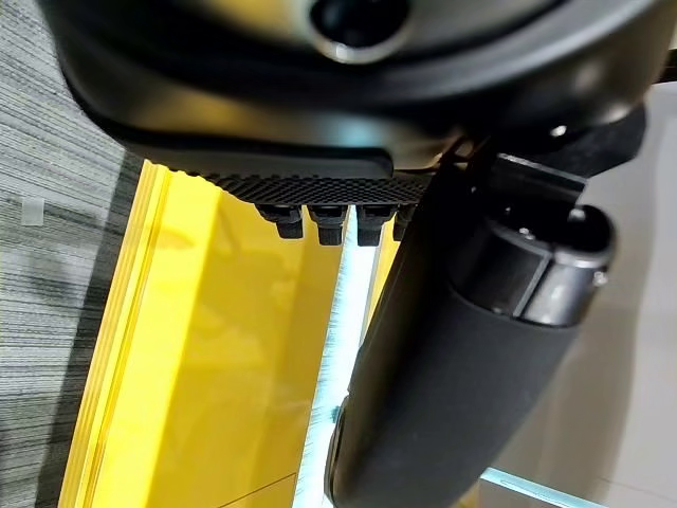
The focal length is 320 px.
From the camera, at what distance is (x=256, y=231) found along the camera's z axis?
590 millimetres

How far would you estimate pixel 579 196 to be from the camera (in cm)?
6.0

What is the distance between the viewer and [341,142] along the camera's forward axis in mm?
60

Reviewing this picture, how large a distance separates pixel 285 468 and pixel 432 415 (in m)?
0.808

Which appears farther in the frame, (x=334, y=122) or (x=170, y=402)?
(x=170, y=402)

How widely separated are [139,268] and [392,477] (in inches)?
18.37

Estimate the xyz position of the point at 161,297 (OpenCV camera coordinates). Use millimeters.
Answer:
(-276, 42, 456)

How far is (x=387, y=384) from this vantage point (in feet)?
0.255

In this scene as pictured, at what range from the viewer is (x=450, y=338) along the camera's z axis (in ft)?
0.215

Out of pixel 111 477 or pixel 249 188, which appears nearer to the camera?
pixel 249 188

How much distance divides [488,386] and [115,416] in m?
0.520

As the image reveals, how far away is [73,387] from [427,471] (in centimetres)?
70.7

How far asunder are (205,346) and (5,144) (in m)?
0.404

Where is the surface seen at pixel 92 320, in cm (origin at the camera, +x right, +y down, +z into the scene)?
(-46.3, 9.0, 56.5)

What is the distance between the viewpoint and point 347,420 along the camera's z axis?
94 millimetres

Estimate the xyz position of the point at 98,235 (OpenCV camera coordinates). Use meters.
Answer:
(-0.448, -0.057, 0.559)

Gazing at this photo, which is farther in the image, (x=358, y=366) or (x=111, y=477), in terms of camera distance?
(x=111, y=477)

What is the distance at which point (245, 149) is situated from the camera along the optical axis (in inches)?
2.49

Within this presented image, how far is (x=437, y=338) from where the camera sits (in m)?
0.067

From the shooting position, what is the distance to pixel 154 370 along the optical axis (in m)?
0.460

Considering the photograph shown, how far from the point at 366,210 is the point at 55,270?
2.019 feet

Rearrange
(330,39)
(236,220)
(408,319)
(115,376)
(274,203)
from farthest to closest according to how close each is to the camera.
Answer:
(236,220)
(115,376)
(274,203)
(408,319)
(330,39)

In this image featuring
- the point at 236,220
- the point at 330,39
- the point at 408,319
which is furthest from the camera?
the point at 236,220
